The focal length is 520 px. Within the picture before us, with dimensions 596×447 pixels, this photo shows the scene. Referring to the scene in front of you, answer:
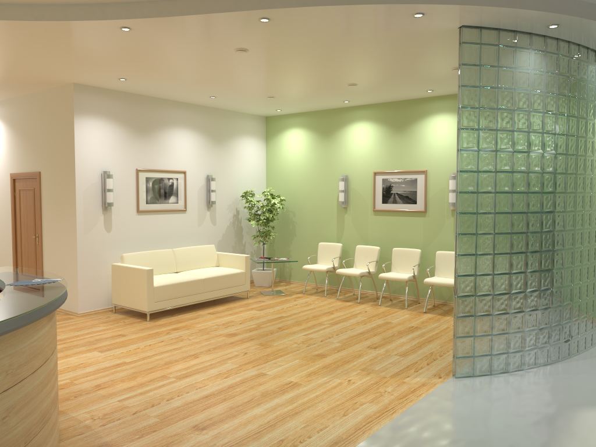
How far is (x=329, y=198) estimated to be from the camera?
9650 millimetres

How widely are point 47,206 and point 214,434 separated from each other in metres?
5.52

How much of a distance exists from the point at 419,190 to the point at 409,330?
2.69 m

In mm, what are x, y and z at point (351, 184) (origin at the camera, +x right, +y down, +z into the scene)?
(964, -701, 9346)

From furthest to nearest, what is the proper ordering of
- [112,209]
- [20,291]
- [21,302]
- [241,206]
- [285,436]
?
1. [241,206]
2. [112,209]
3. [285,436]
4. [20,291]
5. [21,302]

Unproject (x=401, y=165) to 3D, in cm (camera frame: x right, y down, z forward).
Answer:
(175, -99, 871)

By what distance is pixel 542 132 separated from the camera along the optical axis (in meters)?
5.16

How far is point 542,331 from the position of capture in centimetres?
532

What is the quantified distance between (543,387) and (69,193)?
6.52 m

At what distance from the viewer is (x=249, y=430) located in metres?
3.90

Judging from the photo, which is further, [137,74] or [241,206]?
[241,206]

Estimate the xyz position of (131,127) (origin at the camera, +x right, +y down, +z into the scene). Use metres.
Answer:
(-2.61, -1.50, 8.07)

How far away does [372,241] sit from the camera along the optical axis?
9128 millimetres

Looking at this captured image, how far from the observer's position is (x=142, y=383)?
485 centimetres

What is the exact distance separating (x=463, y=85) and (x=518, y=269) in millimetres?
1885

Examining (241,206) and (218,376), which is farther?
(241,206)

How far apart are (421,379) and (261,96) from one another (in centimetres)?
518

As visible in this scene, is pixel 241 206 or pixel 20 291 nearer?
pixel 20 291

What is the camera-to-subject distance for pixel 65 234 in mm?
7634

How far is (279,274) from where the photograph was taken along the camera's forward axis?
10.5 metres

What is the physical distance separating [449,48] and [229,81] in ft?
10.0

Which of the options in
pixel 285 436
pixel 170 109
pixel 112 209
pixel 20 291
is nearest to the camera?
pixel 20 291

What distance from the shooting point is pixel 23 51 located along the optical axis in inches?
224
